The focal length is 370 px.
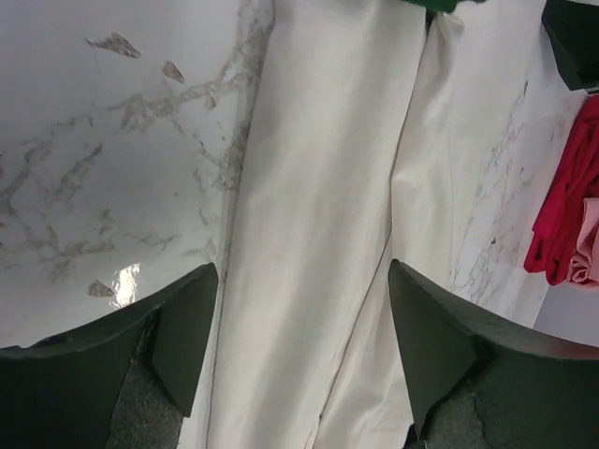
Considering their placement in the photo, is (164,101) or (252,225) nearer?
(164,101)

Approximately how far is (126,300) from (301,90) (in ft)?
0.413

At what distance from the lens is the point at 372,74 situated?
208 millimetres

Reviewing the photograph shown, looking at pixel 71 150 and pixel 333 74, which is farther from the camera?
pixel 333 74

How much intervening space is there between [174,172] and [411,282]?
10.3 centimetres

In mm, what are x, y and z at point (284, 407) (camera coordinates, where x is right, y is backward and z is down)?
(-14, -252, 125)

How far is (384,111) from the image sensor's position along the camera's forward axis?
22.4cm

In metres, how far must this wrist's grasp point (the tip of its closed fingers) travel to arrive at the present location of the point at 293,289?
0.074

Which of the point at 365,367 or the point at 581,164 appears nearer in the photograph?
the point at 365,367

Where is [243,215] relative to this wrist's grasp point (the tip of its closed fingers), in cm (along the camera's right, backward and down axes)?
(-2.8, -3.1, -2.4)

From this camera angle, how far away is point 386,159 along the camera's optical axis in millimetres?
240

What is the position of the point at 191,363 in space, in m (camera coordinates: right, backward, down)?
(-0.036, -0.116, 0.044)

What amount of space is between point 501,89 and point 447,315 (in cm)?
29.7

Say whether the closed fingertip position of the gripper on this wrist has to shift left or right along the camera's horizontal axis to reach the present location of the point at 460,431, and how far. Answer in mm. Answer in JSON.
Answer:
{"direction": "right", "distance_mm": 36}

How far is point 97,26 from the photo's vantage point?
11.9cm

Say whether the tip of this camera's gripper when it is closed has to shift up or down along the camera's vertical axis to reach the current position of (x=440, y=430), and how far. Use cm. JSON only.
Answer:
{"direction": "down", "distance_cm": 3.3}

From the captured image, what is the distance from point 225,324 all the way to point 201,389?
0.131ft

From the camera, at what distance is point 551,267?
0.503 metres

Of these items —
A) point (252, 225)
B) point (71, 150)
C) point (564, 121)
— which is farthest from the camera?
point (564, 121)

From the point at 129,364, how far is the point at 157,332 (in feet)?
0.046

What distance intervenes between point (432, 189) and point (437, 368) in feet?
0.712

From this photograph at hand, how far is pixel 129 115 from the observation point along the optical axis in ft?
0.438

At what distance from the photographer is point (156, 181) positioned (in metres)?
0.147

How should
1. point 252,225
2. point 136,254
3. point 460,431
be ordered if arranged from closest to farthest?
point 460,431 → point 136,254 → point 252,225

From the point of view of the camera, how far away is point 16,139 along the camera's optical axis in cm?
11.4

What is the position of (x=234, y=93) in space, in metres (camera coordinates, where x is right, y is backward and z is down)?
(-0.030, -0.157, -0.057)

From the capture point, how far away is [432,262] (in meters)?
0.324
